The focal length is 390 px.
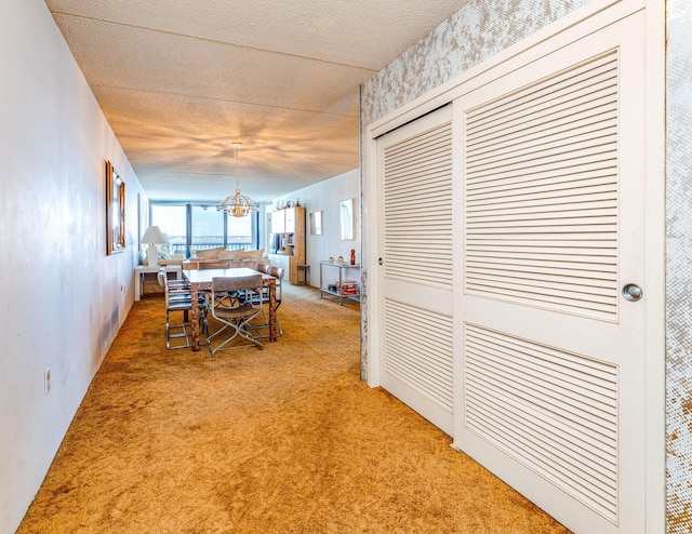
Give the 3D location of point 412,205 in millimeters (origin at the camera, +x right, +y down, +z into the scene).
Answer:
(430, -395, 2531)

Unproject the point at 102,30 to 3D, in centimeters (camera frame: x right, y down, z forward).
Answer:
(-140, -135, 224)

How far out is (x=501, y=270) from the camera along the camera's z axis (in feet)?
6.00

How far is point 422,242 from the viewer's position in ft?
8.02

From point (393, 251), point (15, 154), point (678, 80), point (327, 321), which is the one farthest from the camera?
point (327, 321)

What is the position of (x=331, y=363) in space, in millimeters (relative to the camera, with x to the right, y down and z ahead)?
(-132, 872, 3527)

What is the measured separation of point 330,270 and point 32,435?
6413mm

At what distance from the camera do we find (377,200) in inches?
113

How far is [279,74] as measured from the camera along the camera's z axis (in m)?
2.85

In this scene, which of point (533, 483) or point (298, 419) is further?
point (298, 419)

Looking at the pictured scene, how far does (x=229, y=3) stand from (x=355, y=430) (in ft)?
7.84

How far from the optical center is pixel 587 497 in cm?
145

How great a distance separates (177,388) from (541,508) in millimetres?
2468

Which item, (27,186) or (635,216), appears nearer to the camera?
(635,216)

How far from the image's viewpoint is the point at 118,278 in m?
4.77

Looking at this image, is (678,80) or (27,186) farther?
(27,186)

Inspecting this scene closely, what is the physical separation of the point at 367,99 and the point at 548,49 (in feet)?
5.38

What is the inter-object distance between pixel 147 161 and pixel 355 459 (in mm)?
5625

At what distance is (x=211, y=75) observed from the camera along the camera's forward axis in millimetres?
2842

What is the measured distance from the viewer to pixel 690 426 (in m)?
1.15

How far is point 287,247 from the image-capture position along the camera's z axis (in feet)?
31.9

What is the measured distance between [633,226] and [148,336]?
4.63m

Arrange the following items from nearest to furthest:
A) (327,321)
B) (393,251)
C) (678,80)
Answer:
(678,80) < (393,251) < (327,321)
